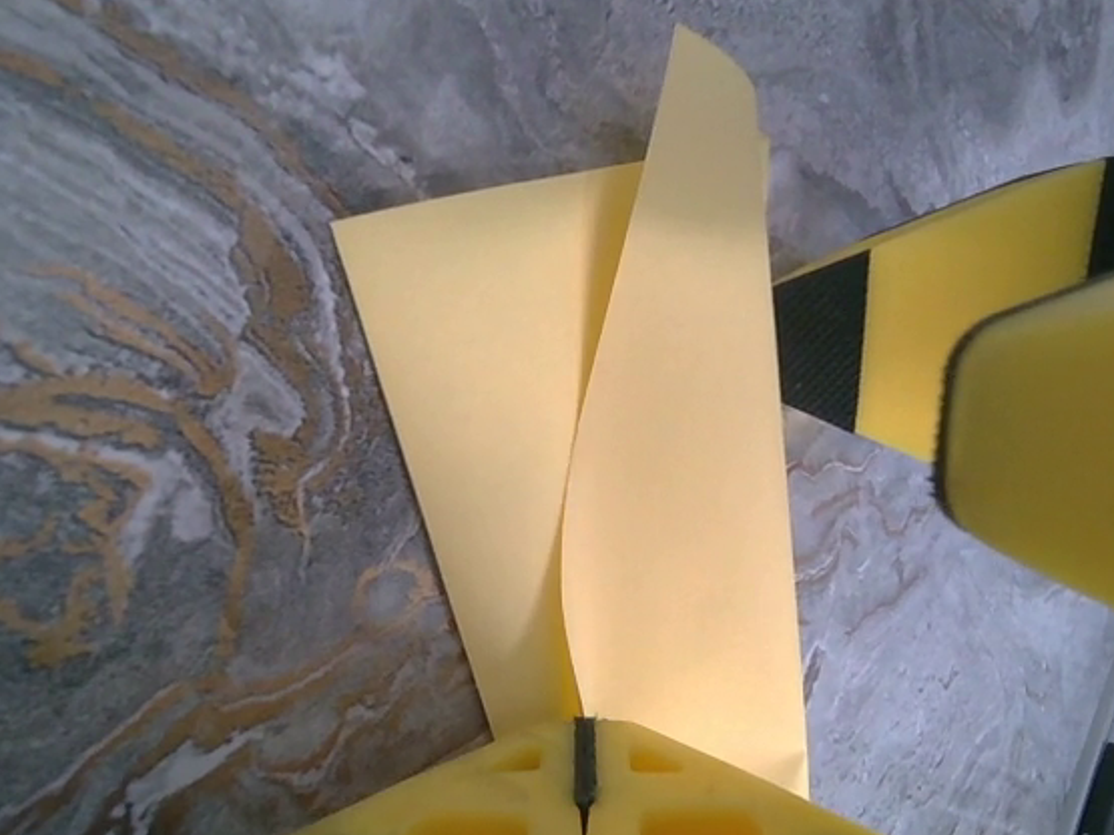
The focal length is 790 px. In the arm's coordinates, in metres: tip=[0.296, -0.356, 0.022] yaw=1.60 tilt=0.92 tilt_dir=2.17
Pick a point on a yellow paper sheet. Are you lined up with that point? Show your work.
Yellow paper sheet: at (488, 292)
Spot straight below the gripper: (535, 753)
Offset right in the picture ~ -0.010 m
Offset up in the picture ~ 0.055 m
Picture right, in the arm's axes = (cos(yaw), sin(yaw)) = (cos(1.60), sin(1.60)) = (-0.029, 1.000)
Picture up, in the arm's axes = (-sin(yaw), cos(yaw)) = (-1.000, -0.029)
Move = offset right * picture right + offset up * picture up = -0.010 * (-0.029, 1.000) + 0.055 * (-1.000, -0.029) = (-0.055, -0.012) m
Target = tip + move = (0.296, -0.356) + (-0.055, -0.012) = (0.241, -0.368) m
Distance to move = sqrt((-0.055)**2 + (-0.012)**2) = 0.056 m
Lined up (within 0.02 m)? 0.056 >= 0.02, so no
